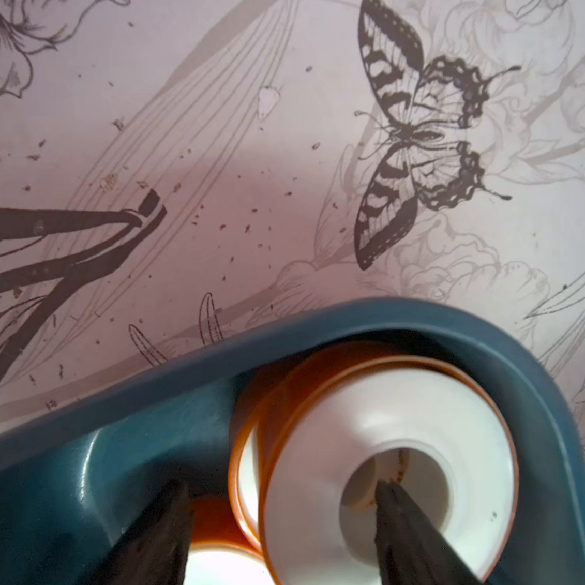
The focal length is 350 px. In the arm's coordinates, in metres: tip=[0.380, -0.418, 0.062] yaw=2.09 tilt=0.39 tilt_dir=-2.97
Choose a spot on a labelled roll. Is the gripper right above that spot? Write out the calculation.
Labelled roll: at (227, 576)
Where the gripper would land: (286, 501)
Gap right in the image ≈ -0.017 m
Gap up in the image ≈ -0.032 m
Image right, in the arm's axes = (cos(yaw), sin(yaw)) = (cos(2.09), sin(2.09)) = (-0.496, 0.868)
Image up, in the arm's axes = (-sin(yaw), cos(yaw)) = (-0.868, -0.496)
Move = gap right × image right + gap up × image up = -0.017 × (-0.496, 0.868) + (-0.032) × (-0.868, -0.496) = (0.036, 0.001) m
New position = tip + move = (0.380, -0.418) + (0.036, 0.001) = (0.416, -0.417) m
Distance to move = √(0.036² + 0.001²) = 0.036 m
Lined up (within 0.02 m)? 0.036 ≥ 0.02, so no
